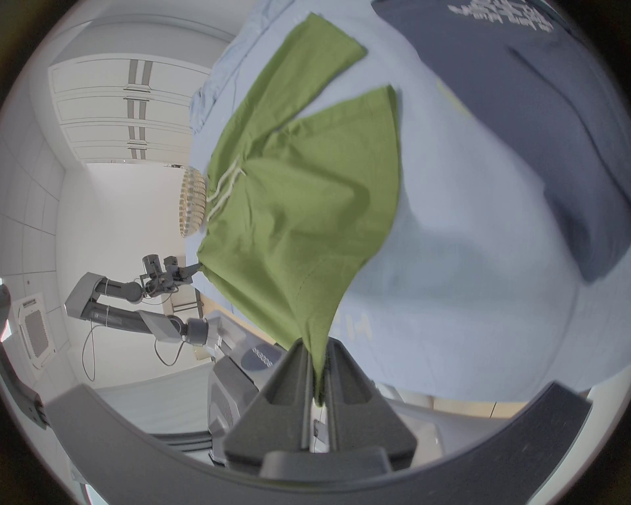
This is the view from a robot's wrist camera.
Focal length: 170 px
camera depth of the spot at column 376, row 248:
5 inches
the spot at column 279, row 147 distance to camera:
8 inches
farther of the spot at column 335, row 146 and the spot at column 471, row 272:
The spot at column 335, row 146
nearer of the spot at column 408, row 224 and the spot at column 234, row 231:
The spot at column 408, row 224
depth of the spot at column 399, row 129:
4 inches
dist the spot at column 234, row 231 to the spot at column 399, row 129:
12 inches
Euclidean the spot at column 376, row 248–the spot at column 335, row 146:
4 inches
